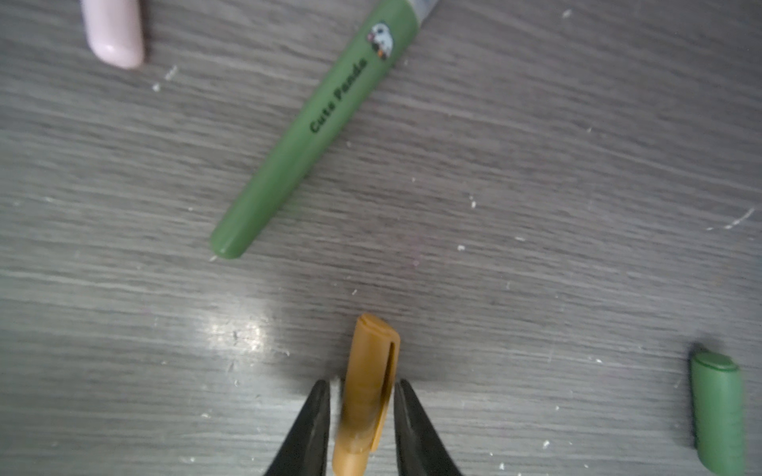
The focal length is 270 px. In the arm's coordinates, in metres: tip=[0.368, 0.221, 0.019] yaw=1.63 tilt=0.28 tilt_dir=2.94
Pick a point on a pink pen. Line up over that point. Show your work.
Pink pen: pixel (112, 17)
Where the gripper would land: (368, 392)
Gap right in the image ≈ -0.062 m
Gap up in the image ≈ 0.104 m
Image right, in the arm's axes = (cos(yaw), sin(yaw)) = (cos(1.63), sin(1.63)) = (-0.059, 0.998)
Image up, in the arm's axes = (-sin(yaw), cos(yaw)) = (-0.998, -0.059)
Move = gap right × image right + gap up × image up = -0.062 × (-0.059, 0.998) + 0.104 × (-0.998, -0.059) = (-0.100, -0.068) m
Target = tip + move = (0.368, 0.221) + (-0.100, -0.068) = (0.268, 0.153) m
Distance to move = √((-0.100)² + (-0.068)²) = 0.121 m
Lined up before moving (within 0.02 m)? 0.121 ≥ 0.02, so no
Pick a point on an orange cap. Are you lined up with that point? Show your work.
Orange cap: pixel (374, 354)
Where the gripper would land: (368, 392)
Gap right in the image ≈ 0.001 m
Gap up in the image ≈ 0.018 m
Image right, in the arm's axes = (cos(yaw), sin(yaw)) = (cos(1.63), sin(1.63)) = (-0.059, 0.998)
Image up, in the arm's axes = (-sin(yaw), cos(yaw)) = (-0.998, -0.059)
Move = gap right × image right + gap up × image up = 0.001 × (-0.059, 0.998) + 0.018 × (-0.998, -0.059) = (-0.018, 0.000) m
Target = tip + move = (0.368, 0.221) + (-0.018, 0.000) = (0.350, 0.221) m
Distance to move = √((-0.018)² + 0.000²) = 0.018 m
Lined up (within 0.02 m)? 0.018 < 0.02, so yes
